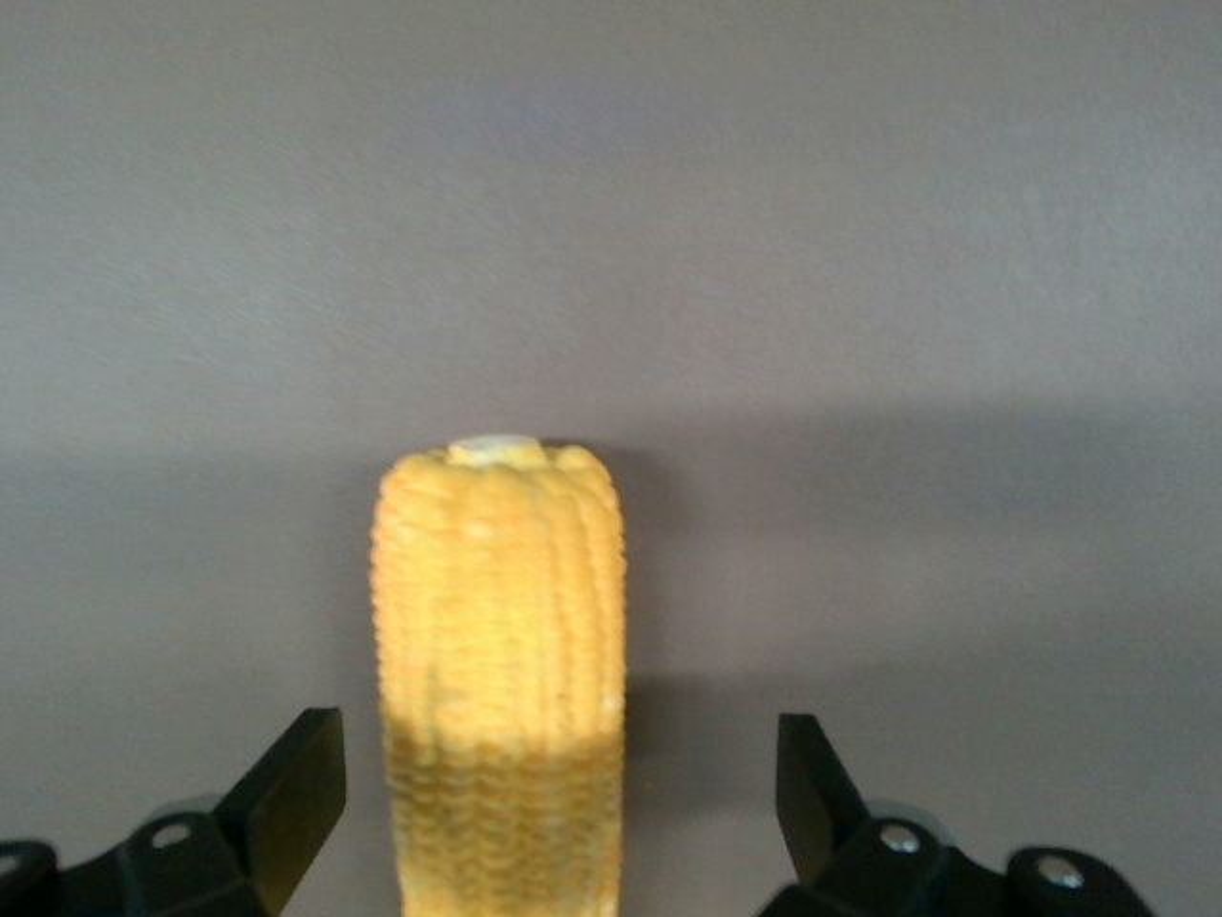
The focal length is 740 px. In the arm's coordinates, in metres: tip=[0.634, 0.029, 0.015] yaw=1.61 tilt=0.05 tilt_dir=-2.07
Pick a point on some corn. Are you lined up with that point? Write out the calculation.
Corn: pixel (499, 530)
Going straight down, the gripper lands at: (567, 730)
Gap right in the picture ≈ -0.009 m
Gap up in the picture ≈ 0.050 m
Picture right, in the arm's axes = (cos(yaw), sin(yaw)) = (cos(1.61), sin(1.61)) = (-0.039, 0.999)
Picture up, in the arm's axes = (-sin(yaw), cos(yaw)) = (-0.999, -0.039)
Move = gap right * picture right + gap up * picture up = -0.009 * (-0.039, 0.999) + 0.050 * (-0.999, -0.039) = (-0.050, -0.011) m
New position = tip + move = (0.634, 0.029) + (-0.050, -0.011) = (0.584, 0.018) m
Distance to move = sqrt((-0.050)^2 + (-0.011)^2) = 0.051 m
Lined up (within 0.02 m)? 0.051 >= 0.02, so no
